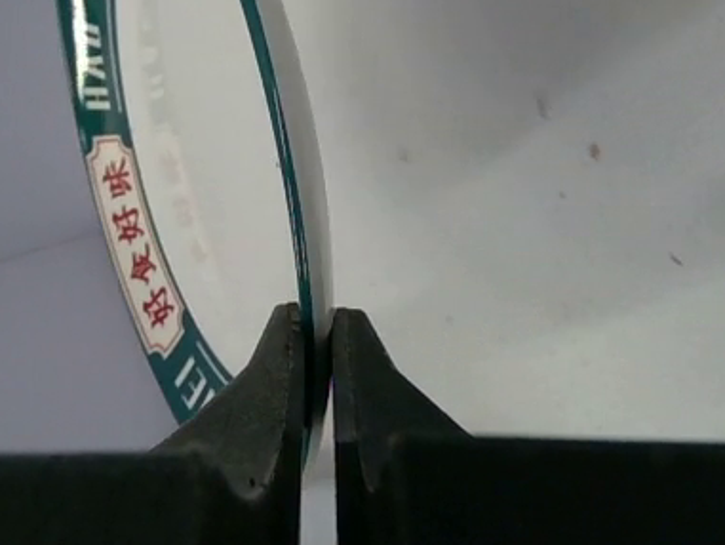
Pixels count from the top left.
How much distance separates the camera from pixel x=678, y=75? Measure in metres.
Estimated at 0.246 m.

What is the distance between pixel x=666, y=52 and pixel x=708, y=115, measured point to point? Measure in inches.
1.0 in or so.

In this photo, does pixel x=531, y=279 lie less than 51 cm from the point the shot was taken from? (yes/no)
Yes

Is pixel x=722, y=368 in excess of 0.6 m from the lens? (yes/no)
No

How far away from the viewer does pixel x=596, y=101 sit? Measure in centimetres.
27.4 cm, roughly.

